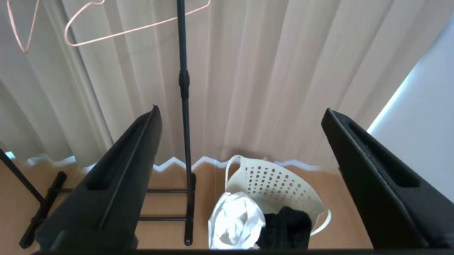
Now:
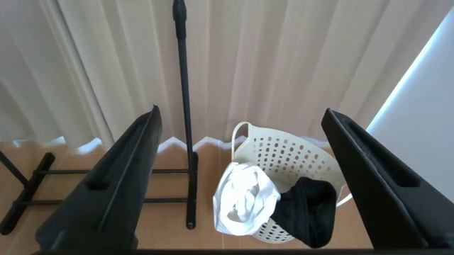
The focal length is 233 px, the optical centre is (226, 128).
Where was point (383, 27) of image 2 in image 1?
[359, 77]
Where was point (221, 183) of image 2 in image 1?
[215, 211]
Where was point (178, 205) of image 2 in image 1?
[177, 224]
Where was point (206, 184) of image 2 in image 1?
[203, 204]
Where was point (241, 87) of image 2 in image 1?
[235, 120]
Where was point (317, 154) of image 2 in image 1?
[300, 184]
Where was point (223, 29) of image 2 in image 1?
[220, 75]
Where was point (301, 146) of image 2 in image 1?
[287, 176]
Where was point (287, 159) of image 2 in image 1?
[275, 185]
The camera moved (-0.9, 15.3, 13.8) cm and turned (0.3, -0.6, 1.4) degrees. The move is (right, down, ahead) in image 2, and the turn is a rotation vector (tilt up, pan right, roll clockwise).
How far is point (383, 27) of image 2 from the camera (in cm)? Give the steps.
Same point in image 1: (359, 77)
Lens distortion: small
With the camera's turn undone = (359, 77) rotated by (-0.3, 0.6, -1.4) degrees = (361, 75)
Parallax in y = 75 - 27 = 48 px
Pixels from centre = 75 - 128 = -53 px
Depth = (focal length * move down - pixels from centre * move ahead) / parallax = (233 * 15.3 - (-53) * 13.8) / 48 = (3564.9 - (-731.4)) / 48 = 4296.3 / 48 = 89.5 cm
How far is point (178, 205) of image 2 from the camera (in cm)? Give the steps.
Same point in image 1: (177, 224)
Lens distortion: small
With the camera's turn undone = (177, 224) rotated by (-0.3, 0.6, -1.4) degrees = (182, 226)
Parallax in y = 226 - 205 = 21 px
Pixels from centre = 226 - 128 = 98 px
Depth = (focal length * move down - pixels from centre * move ahead) / parallax = (233 * 15.3 - 98 * 13.8) / 21 = (3564.9 - 1352.4) / 21 = 2212.5 / 21 = 105.4 cm
